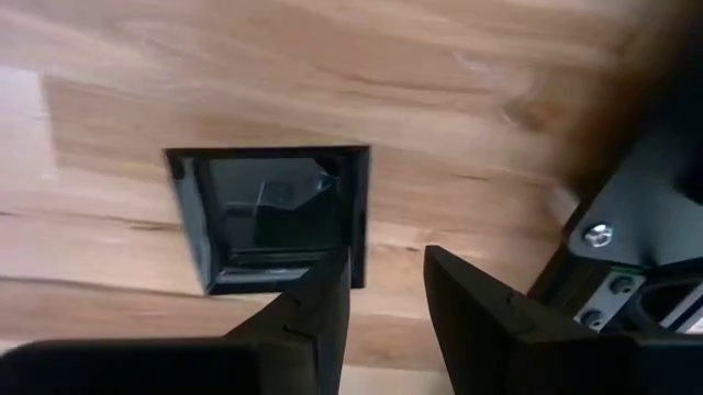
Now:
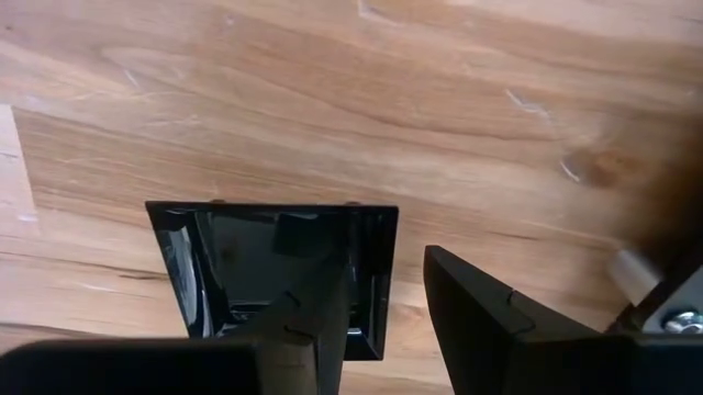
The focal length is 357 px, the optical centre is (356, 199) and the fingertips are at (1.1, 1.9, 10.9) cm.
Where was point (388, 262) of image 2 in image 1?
[364, 204]
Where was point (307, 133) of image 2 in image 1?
[291, 90]
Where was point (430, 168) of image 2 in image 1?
[393, 118]
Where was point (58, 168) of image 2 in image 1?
[79, 128]
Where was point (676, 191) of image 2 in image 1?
[592, 133]
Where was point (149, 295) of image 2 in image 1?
[159, 246]
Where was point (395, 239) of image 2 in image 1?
[369, 183]
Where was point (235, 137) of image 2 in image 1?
[232, 96]
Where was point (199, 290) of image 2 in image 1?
[204, 236]
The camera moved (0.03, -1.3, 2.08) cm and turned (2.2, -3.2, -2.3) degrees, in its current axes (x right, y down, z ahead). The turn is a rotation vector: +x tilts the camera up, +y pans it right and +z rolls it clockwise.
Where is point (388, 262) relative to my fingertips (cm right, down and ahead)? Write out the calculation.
In image 1: (364, 204)
Lens distortion: small
Without the rotation = (364, 204) rotated by (-2.2, 3.2, 2.3) degrees = (384, 218)
Disparity in y = 218 - 262 = -44 px
Pixels from centre = 218 - 199 = 19 px
Depth = (focal length × move down - pixels from centre × move ahead) / disparity = (357 × (-1.3) - 19 × 2.08) / (-44) = (-464.1 - 39.52) / (-44) = -503.62 / (-44) = 11.4 cm
Right of the camera = (x - centre x) × depth / focal length = (388 - 356) × 11.4 / 357 = 1.0 cm
Down from the camera = (y - centre y) × depth / focal length = (262 - 199) × 11.4 / 357 = 2.0 cm
Offset = (right, down, depth) - fingertips = (1.0, 2.0, 11.4) - (1.1, 1.9, 10.9) = (-0.1, 0.1, 0.5) cm
Is that point where the fingertips would close? yes
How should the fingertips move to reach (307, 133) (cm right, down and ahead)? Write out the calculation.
In image 1: (291, 90)
Lens distortion: small
Without the rotation = (291, 90) rotated by (-2.2, 3.2, 2.3) degrees = (316, 104)
Disparity in y = 104 - 133 = -29 px
Pixels from centre = 104 - 199 = -95 px
Depth = (focal length × move down - pixels from centre × move ahead) / disparity = (357 × (-1.3) - (-95) × 2.08) / (-29) = (-464.1 - (-197.6)) / (-29) = -266.5 / (-29) = 9.2 cm
Right of the camera = (x - centre x) × depth / focal length = (307 - 356) × 9.2 / 357 = -1.3 cm
Down from the camera = (y - centre y) × depth / focal length = (133 - 199) × 9.2 / 357 = -1.7 cm
Offset = (right, down, depth) - fingertips = (-1.3, -1.7, 9.2) - (1.1, 1.9, 10.9) = (-2.4, -3.6, -1.7) cm
Is that point where the fingertips would close? no
